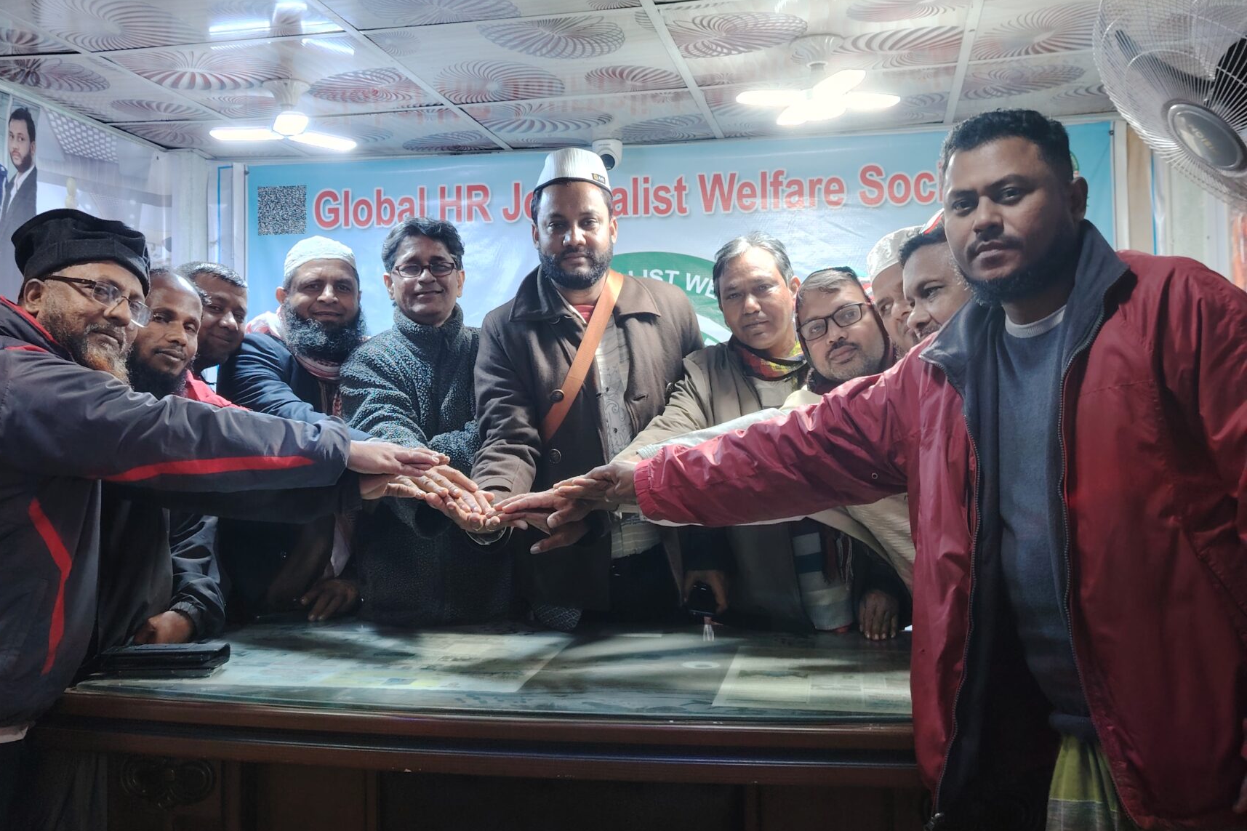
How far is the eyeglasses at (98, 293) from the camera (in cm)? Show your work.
Endpoints: (54, 273), (145, 325)
True span: about 16.7 cm
Apparent span = sqrt((145 - 54)^2 + (325 - 273)^2) = 105 px
Focal length: about 1290 px
Distance from the camera = focal length * true span / apparent span = 1290 * 16.7 / 105 = 205.2 cm
